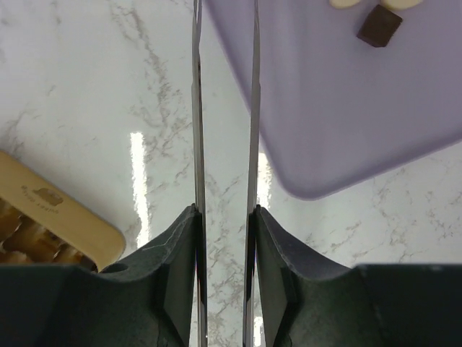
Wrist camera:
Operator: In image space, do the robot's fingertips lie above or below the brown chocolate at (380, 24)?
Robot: below
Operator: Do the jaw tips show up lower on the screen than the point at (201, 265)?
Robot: no
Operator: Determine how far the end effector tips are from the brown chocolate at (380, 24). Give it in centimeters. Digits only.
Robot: 22.2
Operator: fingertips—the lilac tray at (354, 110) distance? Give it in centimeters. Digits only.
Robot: 19.2
